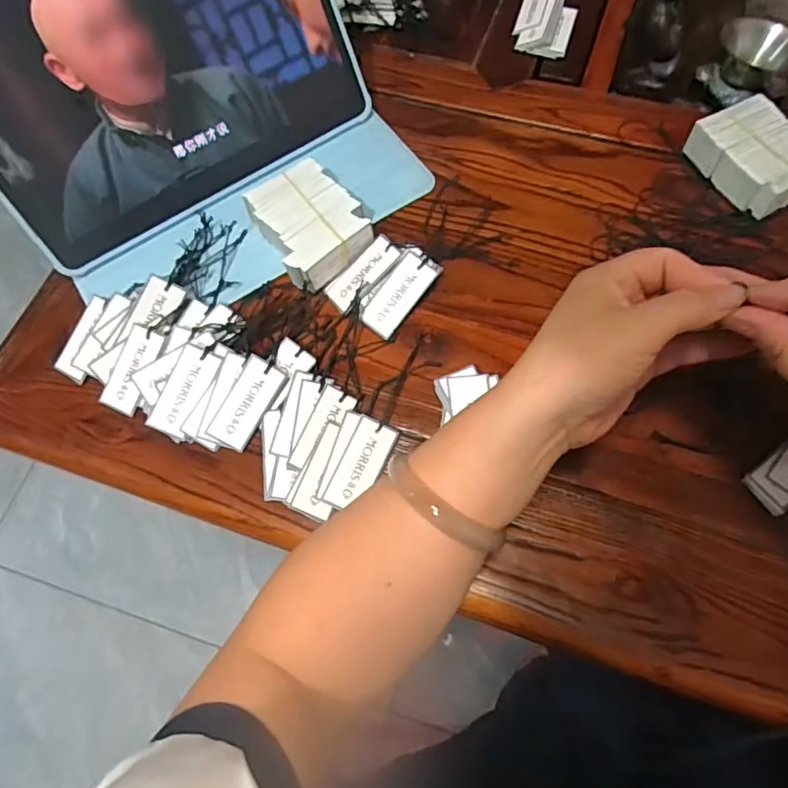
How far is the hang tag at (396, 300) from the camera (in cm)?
38.2
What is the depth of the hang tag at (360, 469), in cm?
34.1
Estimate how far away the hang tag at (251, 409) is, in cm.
35.5
